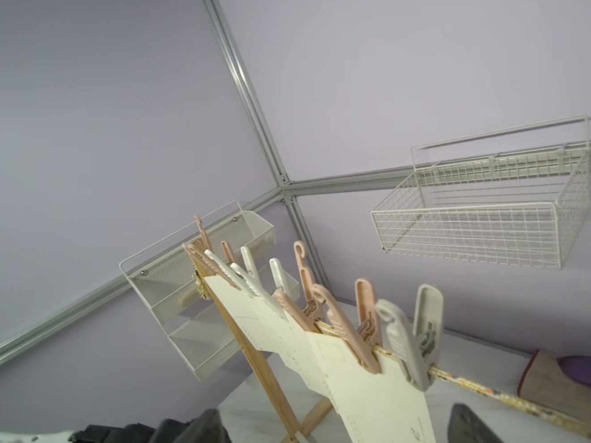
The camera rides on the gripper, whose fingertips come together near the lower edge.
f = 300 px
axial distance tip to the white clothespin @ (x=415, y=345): 3.8 centimeters.
